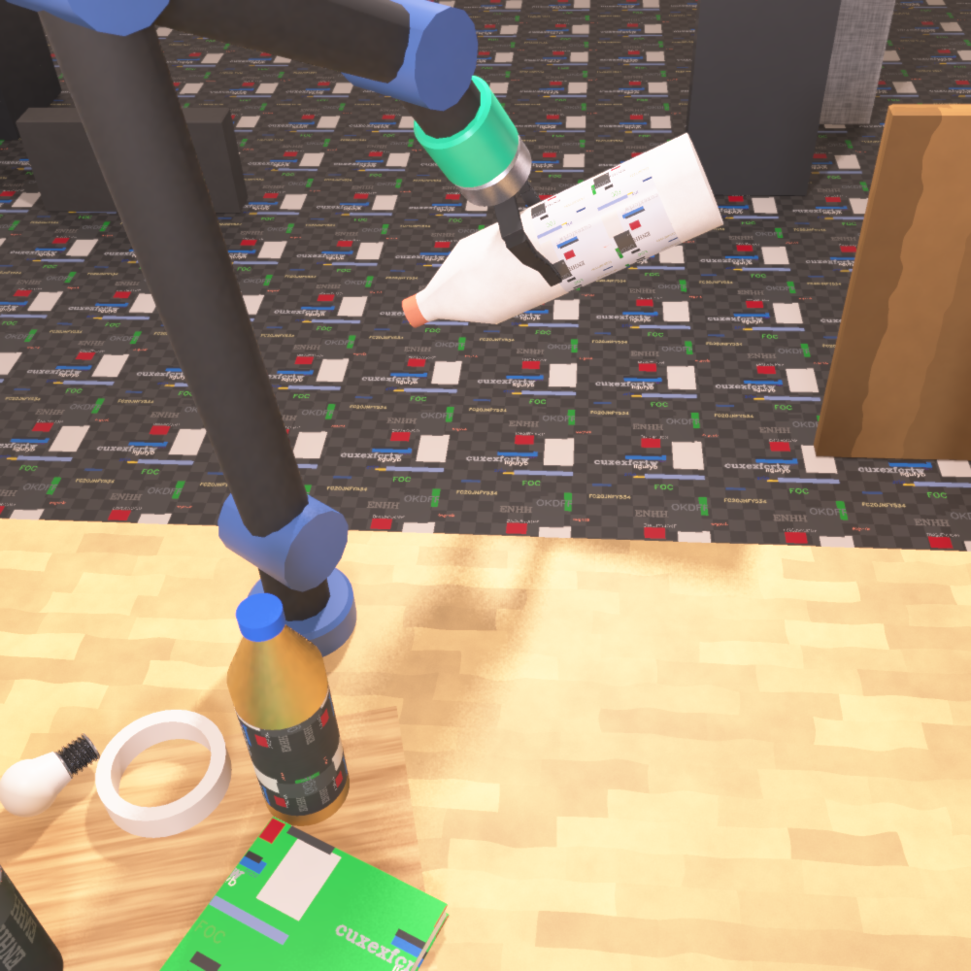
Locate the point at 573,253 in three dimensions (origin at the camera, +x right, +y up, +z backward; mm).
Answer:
(80, 211, -986)

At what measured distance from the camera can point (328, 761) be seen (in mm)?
780

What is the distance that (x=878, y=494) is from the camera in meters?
2.001

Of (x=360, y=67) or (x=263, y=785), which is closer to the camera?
(x=360, y=67)

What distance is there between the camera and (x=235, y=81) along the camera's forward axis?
11.601 ft

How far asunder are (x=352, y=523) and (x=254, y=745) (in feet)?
4.109

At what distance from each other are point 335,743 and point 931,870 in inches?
17.13

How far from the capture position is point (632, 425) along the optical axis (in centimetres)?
217.2

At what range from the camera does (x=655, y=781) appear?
83.0 centimetres

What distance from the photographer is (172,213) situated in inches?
24.92

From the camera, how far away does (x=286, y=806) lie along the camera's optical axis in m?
0.795

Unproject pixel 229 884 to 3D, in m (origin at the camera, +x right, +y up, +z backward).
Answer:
(-0.181, -0.282, -0.764)

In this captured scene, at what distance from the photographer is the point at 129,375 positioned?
2361 millimetres

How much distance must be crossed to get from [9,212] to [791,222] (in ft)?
6.815

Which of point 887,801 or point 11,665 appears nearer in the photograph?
point 887,801

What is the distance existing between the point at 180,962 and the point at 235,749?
0.178 metres

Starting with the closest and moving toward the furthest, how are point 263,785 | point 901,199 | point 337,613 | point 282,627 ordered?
point 282,627
point 263,785
point 337,613
point 901,199
